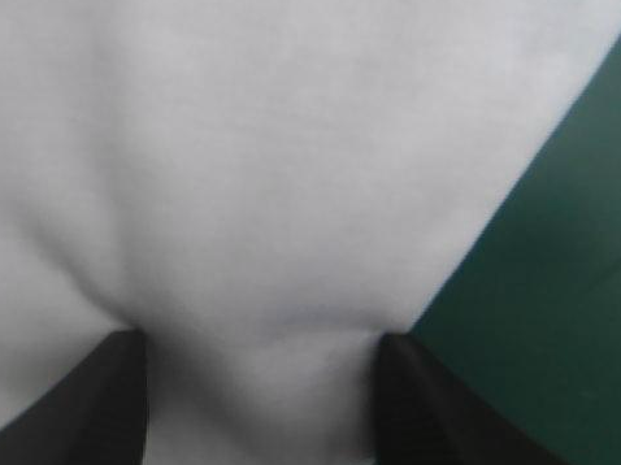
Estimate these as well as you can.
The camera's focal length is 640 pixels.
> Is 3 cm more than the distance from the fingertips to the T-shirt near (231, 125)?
Nope
